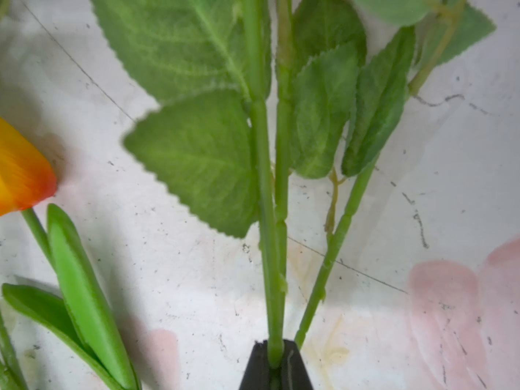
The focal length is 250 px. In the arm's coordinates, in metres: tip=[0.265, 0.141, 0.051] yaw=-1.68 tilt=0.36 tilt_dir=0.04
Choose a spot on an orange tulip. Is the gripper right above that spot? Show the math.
Orange tulip: at (0, 173)
Going straight down, the gripper lands at: (273, 355)
Offset right in the picture ≈ -0.118 m
Offset up in the picture ≈ 0.066 m
Picture right, in the arm's axes = (cos(yaw), sin(yaw)) = (cos(-1.68), sin(-1.68)) = (-0.109, -0.994)
Picture up, in the arm's axes = (-sin(yaw), cos(yaw)) = (0.994, -0.109)
Move = offset right × picture right + offset up × picture up = -0.118 × (-0.109, -0.994) + 0.066 × (0.994, -0.109) = (0.078, 0.110) m
Target = tip + move = (0.265, 0.141) + (0.078, 0.110) = (0.343, 0.251) m
Distance to move = √(0.078² + 0.110²) = 0.135 m
Lined up (within 0.02 m)? 0.135 ≥ 0.02, so no
